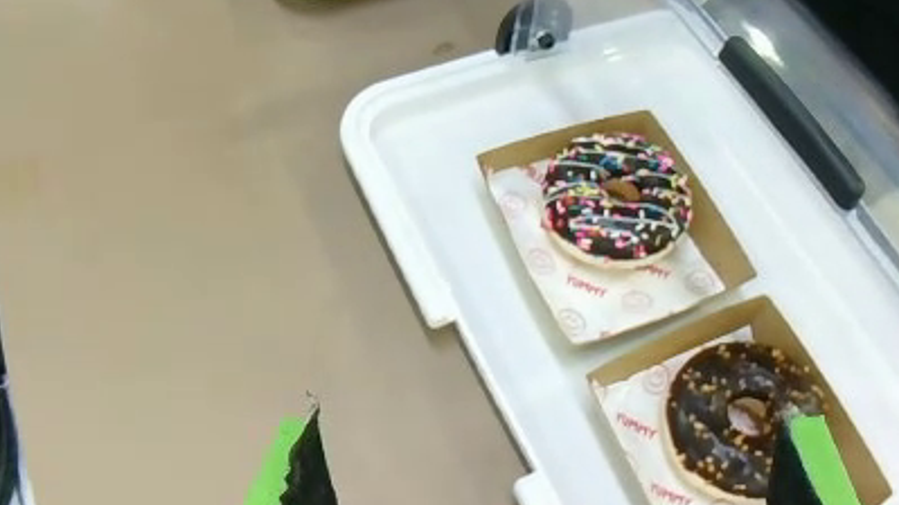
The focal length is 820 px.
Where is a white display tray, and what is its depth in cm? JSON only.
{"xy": [420, 129], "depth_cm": 53.9}
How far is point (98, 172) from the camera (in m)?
0.505
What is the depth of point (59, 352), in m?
0.431
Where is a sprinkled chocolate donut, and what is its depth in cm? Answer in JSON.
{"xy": [613, 190], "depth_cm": 49.7}
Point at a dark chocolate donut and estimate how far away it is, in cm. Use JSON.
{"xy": [744, 373], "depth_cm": 44.5}
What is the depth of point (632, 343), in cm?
47.7
